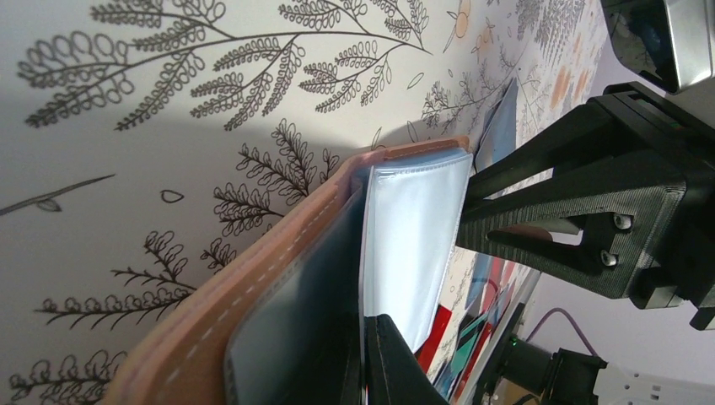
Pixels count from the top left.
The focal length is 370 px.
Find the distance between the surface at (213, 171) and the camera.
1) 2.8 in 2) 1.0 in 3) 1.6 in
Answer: 1)
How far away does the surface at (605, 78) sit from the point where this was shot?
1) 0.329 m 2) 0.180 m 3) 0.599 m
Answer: 3)
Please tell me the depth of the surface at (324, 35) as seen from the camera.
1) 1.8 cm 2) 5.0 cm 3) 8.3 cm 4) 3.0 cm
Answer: 3)
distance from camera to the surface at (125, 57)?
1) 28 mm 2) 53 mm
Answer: 2)
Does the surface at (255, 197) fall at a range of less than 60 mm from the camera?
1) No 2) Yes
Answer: 1)
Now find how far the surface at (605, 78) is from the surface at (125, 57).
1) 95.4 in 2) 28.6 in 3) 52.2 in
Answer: 2)
